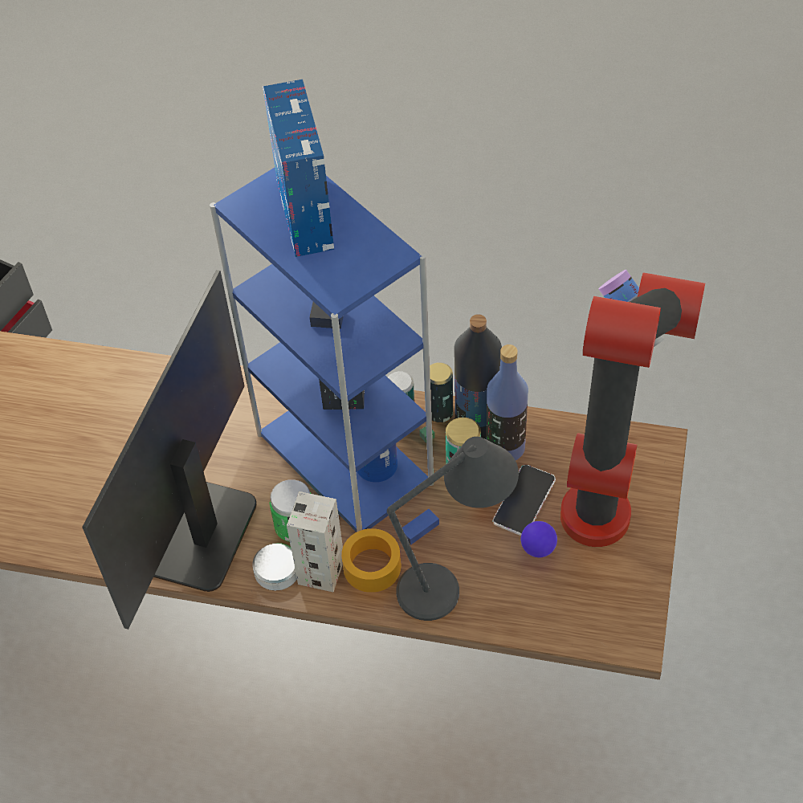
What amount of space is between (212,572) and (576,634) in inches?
26.50

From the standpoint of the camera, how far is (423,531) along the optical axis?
268.9 centimetres

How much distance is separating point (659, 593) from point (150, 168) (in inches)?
93.72

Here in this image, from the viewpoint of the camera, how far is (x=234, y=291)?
2.49m

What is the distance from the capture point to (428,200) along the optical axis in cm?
423.6

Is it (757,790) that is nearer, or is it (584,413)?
(757,790)

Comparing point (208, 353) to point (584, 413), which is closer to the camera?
point (208, 353)

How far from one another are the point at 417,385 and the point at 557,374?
0.37 metres

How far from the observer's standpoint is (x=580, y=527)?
2.66 m

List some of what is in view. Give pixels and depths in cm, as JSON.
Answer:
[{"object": "bottle", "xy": [507, 405], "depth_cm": 263.8}, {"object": "ball", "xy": [539, 539], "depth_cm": 261.4}]

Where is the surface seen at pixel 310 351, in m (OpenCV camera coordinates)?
(-0.152, -0.084, 2.410)

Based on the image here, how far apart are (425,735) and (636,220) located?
1684 millimetres

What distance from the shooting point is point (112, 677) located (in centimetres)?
336.8

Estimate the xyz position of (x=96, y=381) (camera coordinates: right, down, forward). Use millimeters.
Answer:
(-622, -42, 2945)

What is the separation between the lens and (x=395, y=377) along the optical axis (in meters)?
2.75

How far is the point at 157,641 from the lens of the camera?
3.42 metres

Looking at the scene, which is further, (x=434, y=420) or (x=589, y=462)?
(x=434, y=420)

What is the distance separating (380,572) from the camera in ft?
8.54
